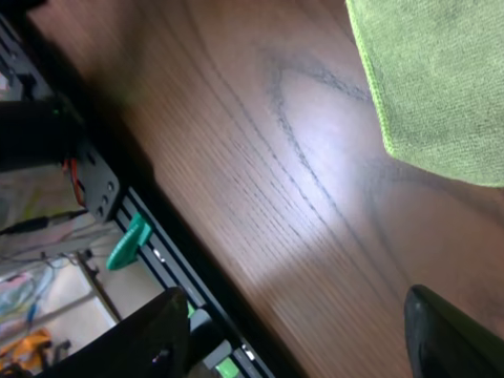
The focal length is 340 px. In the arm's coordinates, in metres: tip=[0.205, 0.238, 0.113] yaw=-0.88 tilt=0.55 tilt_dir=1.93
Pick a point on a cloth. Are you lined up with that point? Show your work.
Cloth: pixel (499, 74)
Spot straight below the gripper: (401, 200)
Gap right in the image ≈ 0.041 m
Gap up in the image ≈ 0.070 m
Image right, in the arm's axes = (cos(yaw), sin(yaw)) = (cos(-0.88), sin(-0.88)) = (0.637, -0.771)
Image up, in the arm's axes = (-sin(yaw), cos(yaw)) = (0.771, 0.637)
Move = gap right · image right + gap up · image up = 0.041 · (0.637, -0.771) + 0.070 · (0.771, 0.637) = (0.080, 0.013) m
Target = tip + move = (0.205, 0.238) + (0.080, 0.013) = (0.285, 0.251) m
Distance to move = √(0.080² + 0.013²) = 0.081 m
Lined up (within 0.02 m)? 0.081 ≥ 0.02, so no
